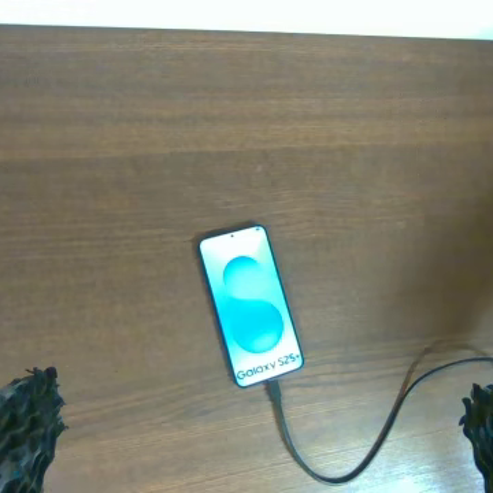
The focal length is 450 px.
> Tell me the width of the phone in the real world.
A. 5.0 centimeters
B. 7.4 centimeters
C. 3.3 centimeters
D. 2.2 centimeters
B
